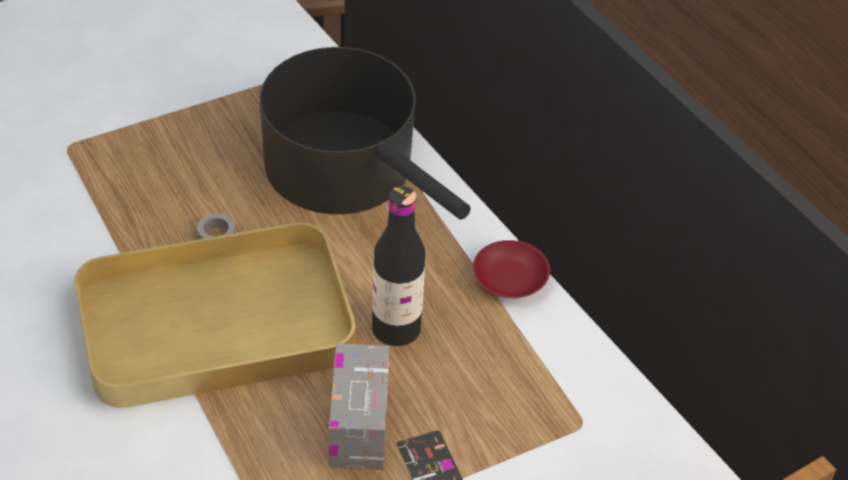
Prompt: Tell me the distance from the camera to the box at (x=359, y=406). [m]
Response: 1.87m.

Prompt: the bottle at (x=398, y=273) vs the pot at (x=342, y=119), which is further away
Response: The pot.

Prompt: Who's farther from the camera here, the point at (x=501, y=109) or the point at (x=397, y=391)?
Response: The point at (x=501, y=109).

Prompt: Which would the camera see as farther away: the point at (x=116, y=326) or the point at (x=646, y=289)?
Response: The point at (x=646, y=289).

